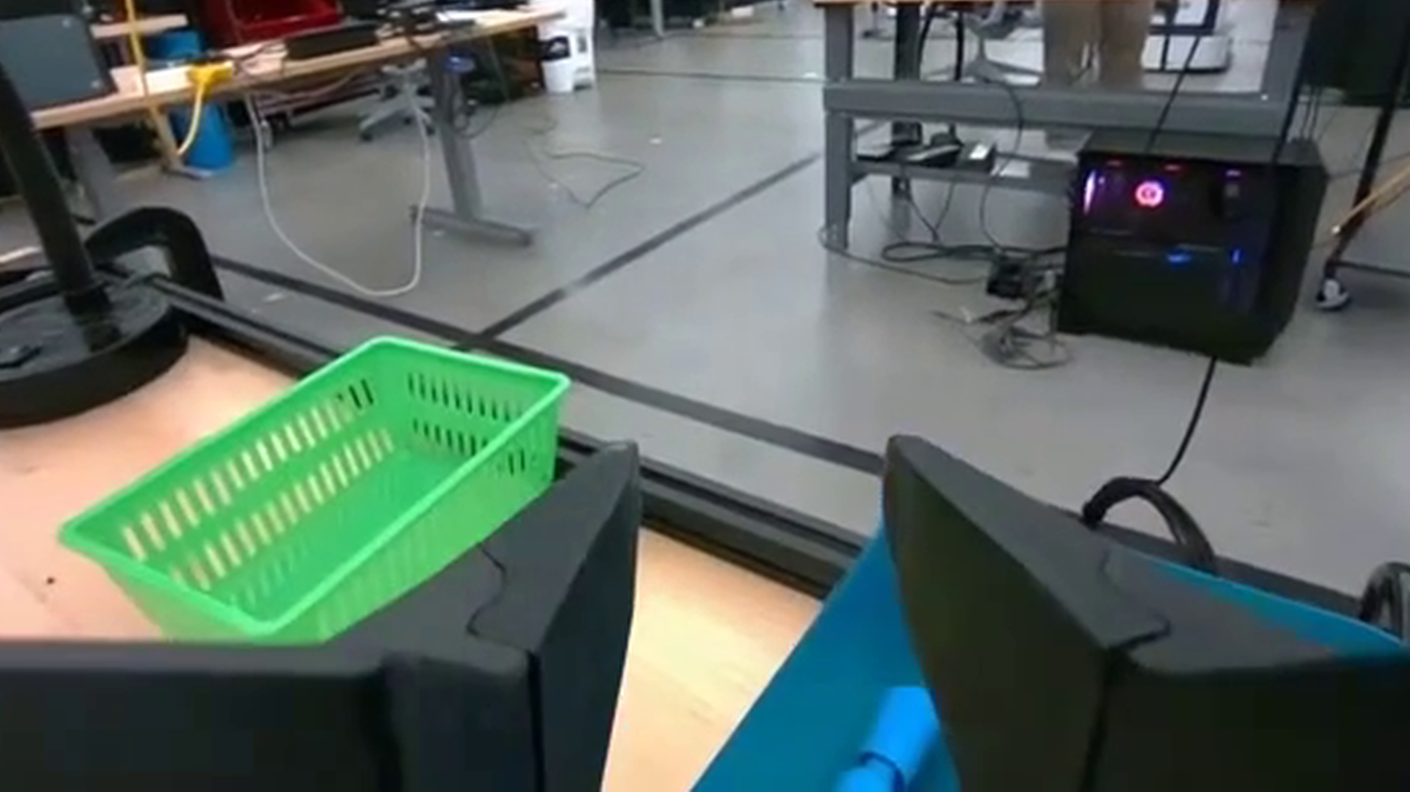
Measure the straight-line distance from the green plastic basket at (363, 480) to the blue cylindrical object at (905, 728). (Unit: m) 0.251
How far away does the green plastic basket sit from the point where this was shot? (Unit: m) 0.377
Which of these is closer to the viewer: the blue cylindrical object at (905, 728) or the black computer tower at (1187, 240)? blue cylindrical object
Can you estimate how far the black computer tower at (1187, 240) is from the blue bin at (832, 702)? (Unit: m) 2.116
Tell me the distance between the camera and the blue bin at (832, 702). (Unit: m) 0.227
